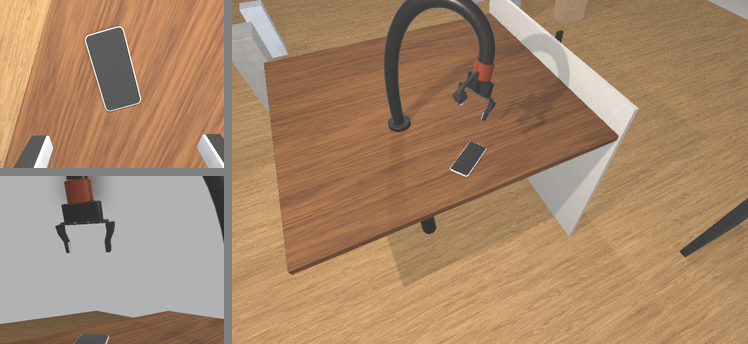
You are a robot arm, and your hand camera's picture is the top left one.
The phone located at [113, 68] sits 31 cm from the camera.
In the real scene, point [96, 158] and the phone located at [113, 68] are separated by 21 cm, point to point.
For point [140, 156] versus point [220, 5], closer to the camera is point [220, 5].
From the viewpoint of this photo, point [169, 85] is 33 cm away.
